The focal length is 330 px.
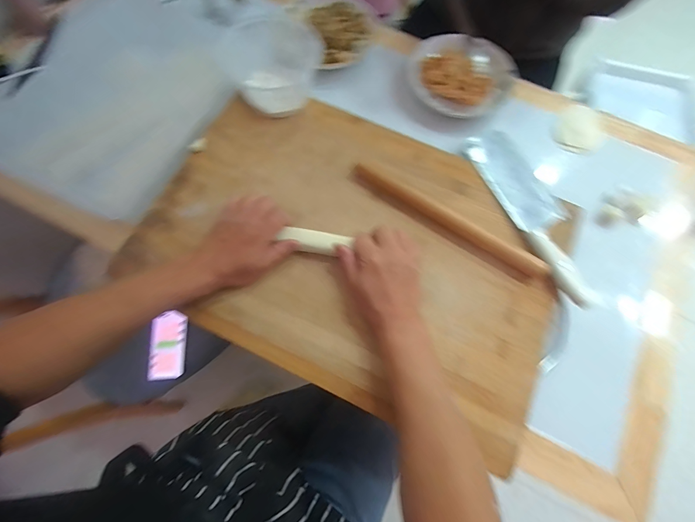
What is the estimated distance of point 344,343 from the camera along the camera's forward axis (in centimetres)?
41.8

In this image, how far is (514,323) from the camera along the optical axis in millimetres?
423

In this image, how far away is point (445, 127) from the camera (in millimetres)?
562

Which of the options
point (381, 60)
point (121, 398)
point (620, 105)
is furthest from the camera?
point (620, 105)

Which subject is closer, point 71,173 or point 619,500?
point 619,500

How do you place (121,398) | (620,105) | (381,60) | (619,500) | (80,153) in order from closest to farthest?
1. (619,500)
2. (80,153)
3. (381,60)
4. (121,398)
5. (620,105)

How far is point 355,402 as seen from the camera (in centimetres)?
39.9

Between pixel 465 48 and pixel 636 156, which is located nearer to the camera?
pixel 636 156

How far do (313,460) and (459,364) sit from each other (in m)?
0.274

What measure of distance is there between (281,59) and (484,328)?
55.3 centimetres

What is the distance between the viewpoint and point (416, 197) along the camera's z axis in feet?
1.569

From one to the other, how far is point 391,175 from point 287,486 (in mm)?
463

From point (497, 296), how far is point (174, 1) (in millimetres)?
741

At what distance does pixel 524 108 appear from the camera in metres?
0.545

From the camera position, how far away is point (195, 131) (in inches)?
20.08

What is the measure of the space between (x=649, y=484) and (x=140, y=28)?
95.5 cm

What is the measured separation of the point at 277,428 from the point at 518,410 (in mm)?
361

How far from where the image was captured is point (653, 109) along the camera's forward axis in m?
0.906

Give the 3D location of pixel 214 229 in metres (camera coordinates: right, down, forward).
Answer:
(-0.165, -0.039, 0.409)

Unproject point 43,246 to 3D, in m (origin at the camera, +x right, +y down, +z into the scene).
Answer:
(-0.743, -0.037, 0.813)

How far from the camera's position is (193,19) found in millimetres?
586

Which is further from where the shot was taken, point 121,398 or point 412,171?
point 121,398

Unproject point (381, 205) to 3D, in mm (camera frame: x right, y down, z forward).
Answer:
(50, -83, 476)
